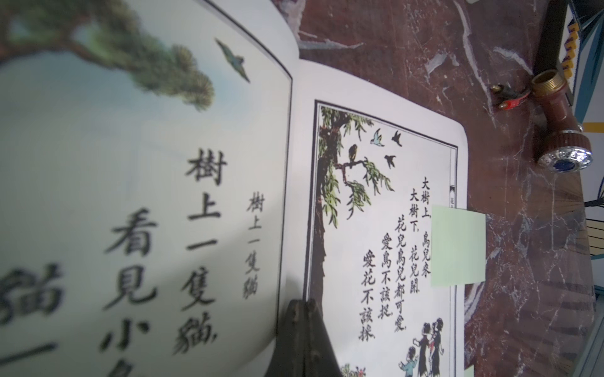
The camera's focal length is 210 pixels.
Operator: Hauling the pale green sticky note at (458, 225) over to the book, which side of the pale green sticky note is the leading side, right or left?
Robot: left
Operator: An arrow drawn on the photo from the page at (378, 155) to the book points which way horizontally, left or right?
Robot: left
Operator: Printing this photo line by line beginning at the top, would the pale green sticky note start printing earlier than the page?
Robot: no
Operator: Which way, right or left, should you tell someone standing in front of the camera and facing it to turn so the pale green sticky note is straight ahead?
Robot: left
